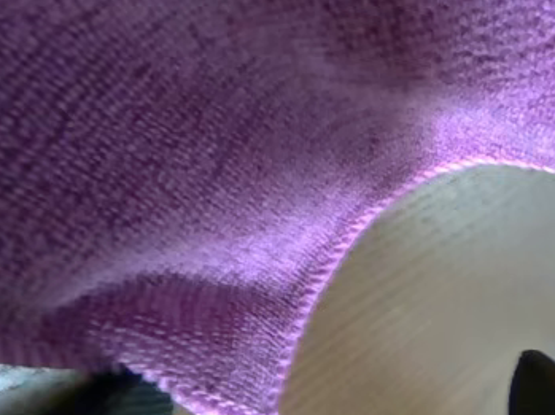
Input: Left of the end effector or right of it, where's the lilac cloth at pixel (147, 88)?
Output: Left
